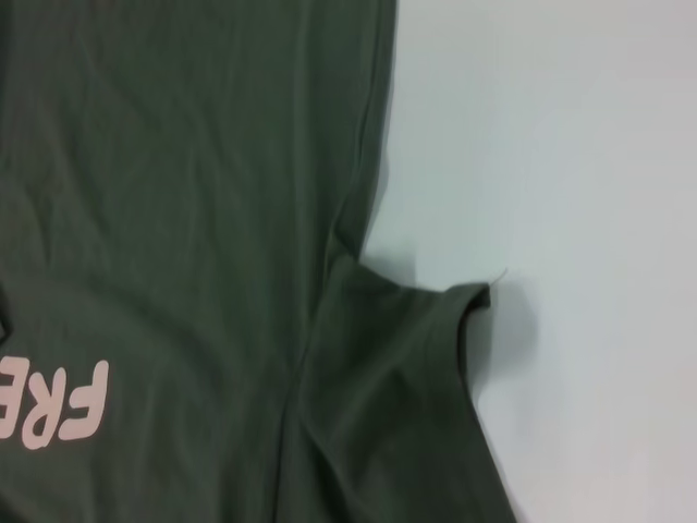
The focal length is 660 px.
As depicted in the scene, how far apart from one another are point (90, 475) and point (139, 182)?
18.7 centimetres

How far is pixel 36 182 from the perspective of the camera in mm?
499

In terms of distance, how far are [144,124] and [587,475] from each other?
1.177 ft

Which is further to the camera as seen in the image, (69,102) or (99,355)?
(69,102)

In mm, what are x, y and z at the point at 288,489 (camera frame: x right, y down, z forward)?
(-33, 109, 322)

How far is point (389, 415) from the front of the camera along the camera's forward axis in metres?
0.290

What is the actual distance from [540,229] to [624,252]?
0.038 m

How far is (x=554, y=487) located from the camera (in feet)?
0.874

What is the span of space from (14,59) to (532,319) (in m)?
0.507

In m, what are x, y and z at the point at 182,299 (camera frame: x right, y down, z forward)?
(-0.103, 0.020, 0.393)

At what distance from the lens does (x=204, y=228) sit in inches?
15.86

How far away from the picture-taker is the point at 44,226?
478mm

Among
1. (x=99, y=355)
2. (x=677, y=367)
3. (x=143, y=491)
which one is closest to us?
(x=677, y=367)

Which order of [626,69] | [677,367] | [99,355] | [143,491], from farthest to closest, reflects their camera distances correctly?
[99,355] > [143,491] > [626,69] > [677,367]

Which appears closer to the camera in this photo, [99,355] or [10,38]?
[99,355]

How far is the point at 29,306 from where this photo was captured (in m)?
0.457

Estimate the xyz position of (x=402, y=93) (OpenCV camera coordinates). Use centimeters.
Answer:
(2.6, -9.5, 36.6)

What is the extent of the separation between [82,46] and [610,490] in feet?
1.612

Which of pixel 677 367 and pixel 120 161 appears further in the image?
pixel 120 161

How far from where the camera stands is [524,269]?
30.1 centimetres

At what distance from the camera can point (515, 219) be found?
0.311 metres

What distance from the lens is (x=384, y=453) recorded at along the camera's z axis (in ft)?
0.935

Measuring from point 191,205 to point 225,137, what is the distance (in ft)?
0.158
